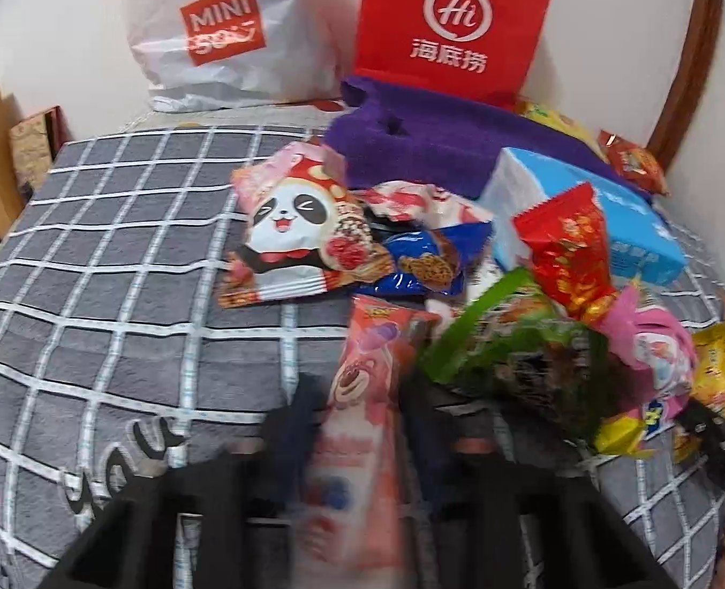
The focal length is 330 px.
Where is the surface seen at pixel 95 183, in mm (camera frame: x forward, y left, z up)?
(193, 219, 93)

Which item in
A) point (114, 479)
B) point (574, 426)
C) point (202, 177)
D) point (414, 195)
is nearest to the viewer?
point (114, 479)

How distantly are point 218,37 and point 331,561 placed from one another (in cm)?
43.3

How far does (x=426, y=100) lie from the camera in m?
0.347

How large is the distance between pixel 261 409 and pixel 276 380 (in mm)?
14

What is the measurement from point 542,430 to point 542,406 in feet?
0.065

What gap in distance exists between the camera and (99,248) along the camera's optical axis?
6.13 inches

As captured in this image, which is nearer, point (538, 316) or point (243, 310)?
point (538, 316)

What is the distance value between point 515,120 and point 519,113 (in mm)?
59

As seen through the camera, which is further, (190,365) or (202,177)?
(202,177)

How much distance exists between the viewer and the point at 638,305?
98 millimetres

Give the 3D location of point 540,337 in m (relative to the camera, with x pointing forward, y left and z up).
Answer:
(0.095, -0.058, -0.014)

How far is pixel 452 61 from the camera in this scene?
1.081ft

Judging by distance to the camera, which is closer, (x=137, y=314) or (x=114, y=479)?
(x=114, y=479)

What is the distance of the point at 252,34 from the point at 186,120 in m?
0.122

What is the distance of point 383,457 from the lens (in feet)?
0.304

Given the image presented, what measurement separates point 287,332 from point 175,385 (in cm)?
5.4

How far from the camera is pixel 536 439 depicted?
0.381ft

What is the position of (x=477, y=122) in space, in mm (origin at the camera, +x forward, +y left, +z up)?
(359, -146, 218)

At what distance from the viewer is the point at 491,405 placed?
0.414ft

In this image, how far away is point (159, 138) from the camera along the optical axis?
22.8 centimetres

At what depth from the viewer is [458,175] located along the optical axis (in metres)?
0.221

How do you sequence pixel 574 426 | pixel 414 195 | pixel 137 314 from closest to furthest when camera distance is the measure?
pixel 574 426 < pixel 137 314 < pixel 414 195
